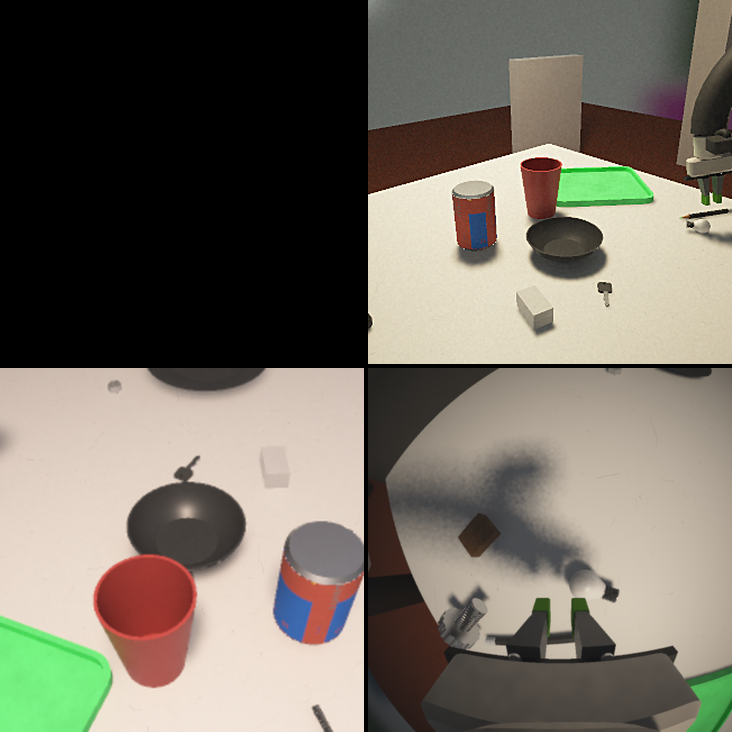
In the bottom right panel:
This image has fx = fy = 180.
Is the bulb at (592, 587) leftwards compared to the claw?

No.

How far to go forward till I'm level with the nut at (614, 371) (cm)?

~9.1 cm.

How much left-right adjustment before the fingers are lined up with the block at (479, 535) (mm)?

Left: 82 mm.

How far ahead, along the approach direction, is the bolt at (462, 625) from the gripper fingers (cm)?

~3.2 cm.

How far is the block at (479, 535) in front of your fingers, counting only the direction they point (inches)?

~2.4 in.

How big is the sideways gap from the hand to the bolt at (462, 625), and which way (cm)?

Left: 10.0 cm.

